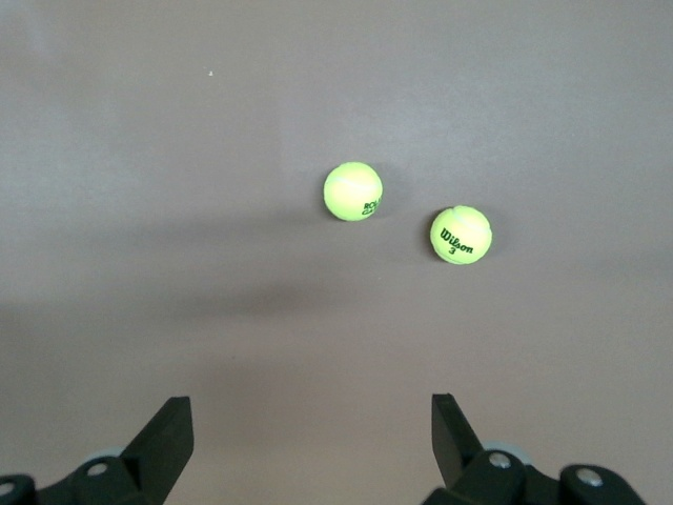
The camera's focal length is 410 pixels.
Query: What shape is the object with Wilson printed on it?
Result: Round, like a sphere.
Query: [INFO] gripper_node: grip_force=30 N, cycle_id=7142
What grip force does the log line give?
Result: The log line gives a grip force of 30 N.
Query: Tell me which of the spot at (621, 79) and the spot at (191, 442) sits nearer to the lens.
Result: spot at (191, 442)
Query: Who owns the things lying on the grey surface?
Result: I can't tell from the photo who owns them.
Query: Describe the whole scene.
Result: Two yellow-green tennis balls sit near each other on a plain, smooth grey surface. The black fingers of a gripper reach in from the bottom left and bottom right, and nothing is held between them.
